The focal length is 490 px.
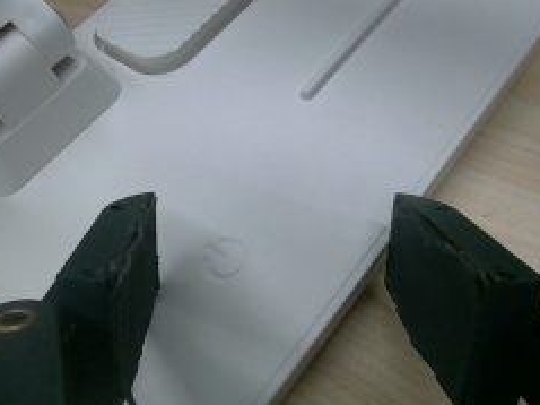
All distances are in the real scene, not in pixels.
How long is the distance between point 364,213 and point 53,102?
8.5 centimetres

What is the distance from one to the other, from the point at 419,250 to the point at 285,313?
27 millimetres

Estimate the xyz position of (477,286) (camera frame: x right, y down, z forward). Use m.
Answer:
(0.028, 0.011, 0.068)

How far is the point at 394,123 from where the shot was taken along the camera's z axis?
0.376 ft

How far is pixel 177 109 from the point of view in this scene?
5.24 inches

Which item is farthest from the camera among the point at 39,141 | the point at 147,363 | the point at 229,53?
the point at 229,53

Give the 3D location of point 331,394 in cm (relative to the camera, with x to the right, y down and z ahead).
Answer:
(1.3, 4.1, 10.5)

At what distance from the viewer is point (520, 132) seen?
134 millimetres

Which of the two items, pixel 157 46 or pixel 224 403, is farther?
pixel 157 46

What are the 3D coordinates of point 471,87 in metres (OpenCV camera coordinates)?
(0.047, -0.027, 0.118)

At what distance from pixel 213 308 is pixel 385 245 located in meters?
0.04

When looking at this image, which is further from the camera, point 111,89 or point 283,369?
point 111,89

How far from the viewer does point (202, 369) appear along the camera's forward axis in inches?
3.65

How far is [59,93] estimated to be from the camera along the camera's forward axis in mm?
129

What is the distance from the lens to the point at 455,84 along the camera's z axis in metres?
0.12

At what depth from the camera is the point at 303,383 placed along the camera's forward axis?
107 mm

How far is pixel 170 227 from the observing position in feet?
0.35

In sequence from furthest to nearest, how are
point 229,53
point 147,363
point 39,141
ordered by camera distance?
point 229,53 → point 39,141 → point 147,363

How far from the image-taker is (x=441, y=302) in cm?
7.7

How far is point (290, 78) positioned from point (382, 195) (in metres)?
0.04

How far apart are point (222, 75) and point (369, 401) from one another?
0.09 meters

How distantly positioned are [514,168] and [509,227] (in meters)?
0.02

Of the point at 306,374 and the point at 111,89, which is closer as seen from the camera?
the point at 306,374
